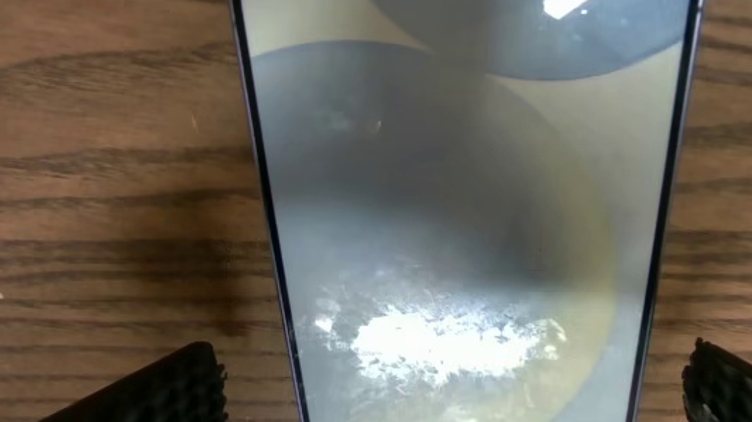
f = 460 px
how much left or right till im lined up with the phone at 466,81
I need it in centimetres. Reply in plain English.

Centering the tool tip on the phone at 466,81 calls for a sideways translation of 0.5 centimetres to the right.

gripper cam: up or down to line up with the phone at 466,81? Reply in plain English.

Pointing the TCP at the phone at 466,81 means moving it in the image up.

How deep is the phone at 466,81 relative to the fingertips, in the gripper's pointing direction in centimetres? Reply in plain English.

The along-axis distance from the fingertips to the phone at 466,81 works out to 0.8 centimetres.

